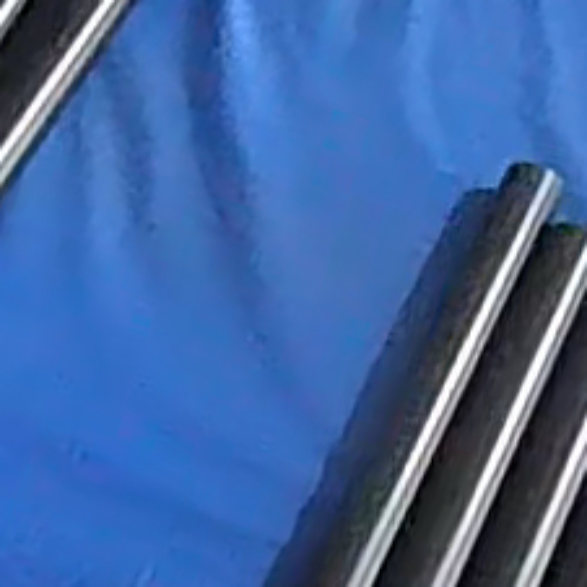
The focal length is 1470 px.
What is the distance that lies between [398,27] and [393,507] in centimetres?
21.5

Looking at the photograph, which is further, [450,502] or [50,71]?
[50,71]

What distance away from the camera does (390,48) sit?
0.616 m

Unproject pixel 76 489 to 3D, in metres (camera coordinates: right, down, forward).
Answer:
(-0.077, 0.069, 0.516)

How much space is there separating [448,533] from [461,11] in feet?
0.775

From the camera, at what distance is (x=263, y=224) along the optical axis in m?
0.574

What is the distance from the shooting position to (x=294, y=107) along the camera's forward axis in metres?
0.597

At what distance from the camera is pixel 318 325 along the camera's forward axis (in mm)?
558

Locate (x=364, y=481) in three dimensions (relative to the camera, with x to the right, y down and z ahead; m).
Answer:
(0.025, 0.066, 0.520)

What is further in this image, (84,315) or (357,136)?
(357,136)

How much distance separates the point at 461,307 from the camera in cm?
55.5

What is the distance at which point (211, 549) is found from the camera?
20.33 inches

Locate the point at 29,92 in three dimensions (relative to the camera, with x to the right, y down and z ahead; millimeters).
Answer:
(-103, -79, 572)

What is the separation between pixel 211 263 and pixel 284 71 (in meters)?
0.093

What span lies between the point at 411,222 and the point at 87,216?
4.98 inches

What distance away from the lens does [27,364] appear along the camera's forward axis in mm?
527

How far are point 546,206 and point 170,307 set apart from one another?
0.150m

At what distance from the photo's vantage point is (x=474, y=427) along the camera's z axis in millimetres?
532

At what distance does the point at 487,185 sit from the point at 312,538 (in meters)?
0.163

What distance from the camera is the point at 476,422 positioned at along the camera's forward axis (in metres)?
0.533

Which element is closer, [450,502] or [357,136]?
[450,502]
